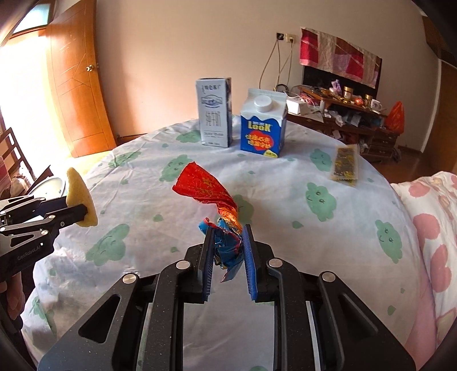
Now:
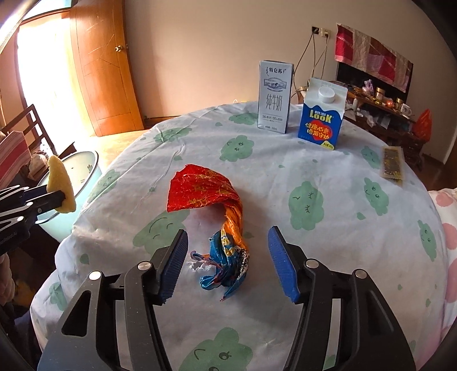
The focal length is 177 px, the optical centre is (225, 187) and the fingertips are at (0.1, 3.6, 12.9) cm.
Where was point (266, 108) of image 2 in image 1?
[206, 125]
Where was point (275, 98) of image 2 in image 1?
[213, 114]
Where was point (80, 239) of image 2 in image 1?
[49, 256]
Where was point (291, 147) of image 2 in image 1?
[229, 161]
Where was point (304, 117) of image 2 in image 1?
[243, 129]
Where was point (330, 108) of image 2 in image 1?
[267, 116]
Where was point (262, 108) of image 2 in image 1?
[202, 125]
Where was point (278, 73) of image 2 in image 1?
[213, 90]
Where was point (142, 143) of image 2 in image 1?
[98, 170]
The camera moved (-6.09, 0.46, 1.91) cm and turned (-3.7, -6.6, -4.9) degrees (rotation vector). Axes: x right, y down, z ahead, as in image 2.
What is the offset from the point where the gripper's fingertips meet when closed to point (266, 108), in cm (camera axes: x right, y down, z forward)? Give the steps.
Same point in image 1: (206, 125)
Lens distortion: too large to triangulate
Estimated depth ~ 28.7 cm
Right of the camera ~ 7.2 cm
Down from the camera ~ -14.0 cm
From the fingertips = (right, down, depth) - fingertips = (7.2, -14.0, 28.7) - (0.1, 3.6, 12.9) = (7.1, -17.6, 15.8) cm
Is that point where the fingertips would close? no
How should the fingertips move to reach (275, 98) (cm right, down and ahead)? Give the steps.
Same point in image 1: (213, 114)
Lens distortion: too large to triangulate
Estimated depth ~ 26.6 cm
Right of the camera ~ 8.5 cm
Down from the camera ~ -15.3 cm
From the fingertips = (right, down, depth) - fingertips = (8.5, -15.3, 26.6) - (0.1, 3.6, 12.9) = (8.4, -18.9, 13.7) cm
Is that point where the fingertips would close? no
